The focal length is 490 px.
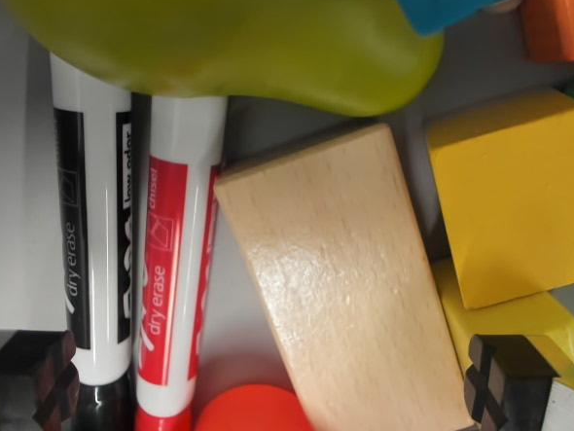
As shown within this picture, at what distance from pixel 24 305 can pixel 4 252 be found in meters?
0.018

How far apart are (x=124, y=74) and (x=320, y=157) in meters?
0.049

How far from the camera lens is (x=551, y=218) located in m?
0.109

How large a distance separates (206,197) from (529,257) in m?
0.079

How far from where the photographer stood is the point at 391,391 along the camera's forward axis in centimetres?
13.5

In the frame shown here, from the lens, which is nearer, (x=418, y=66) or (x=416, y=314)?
(x=418, y=66)

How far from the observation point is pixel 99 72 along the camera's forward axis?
0.281 feet

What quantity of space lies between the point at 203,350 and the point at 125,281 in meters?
0.036

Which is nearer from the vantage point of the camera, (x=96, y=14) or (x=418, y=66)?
(x=96, y=14)

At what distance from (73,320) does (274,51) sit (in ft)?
0.305

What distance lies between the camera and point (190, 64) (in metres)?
0.083

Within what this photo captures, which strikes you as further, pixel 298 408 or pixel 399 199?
pixel 298 408

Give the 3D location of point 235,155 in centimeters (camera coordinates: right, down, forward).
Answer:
(-1.4, -1.7, 13.7)

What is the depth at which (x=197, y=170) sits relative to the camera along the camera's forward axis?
124mm

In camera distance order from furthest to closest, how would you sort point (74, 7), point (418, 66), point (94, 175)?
point (94, 175)
point (418, 66)
point (74, 7)

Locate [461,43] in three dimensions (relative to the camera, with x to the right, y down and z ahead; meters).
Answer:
(0.045, -0.045, 0.128)

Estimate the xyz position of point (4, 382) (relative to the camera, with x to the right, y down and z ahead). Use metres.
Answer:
(-0.051, 0.030, 0.089)

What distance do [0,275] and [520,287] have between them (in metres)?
0.142

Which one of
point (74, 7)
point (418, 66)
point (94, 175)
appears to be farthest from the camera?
point (94, 175)

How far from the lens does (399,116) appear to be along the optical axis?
133 mm

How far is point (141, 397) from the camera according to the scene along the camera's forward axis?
144 millimetres

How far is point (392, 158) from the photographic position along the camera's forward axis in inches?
4.59

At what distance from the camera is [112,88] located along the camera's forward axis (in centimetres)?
11.8
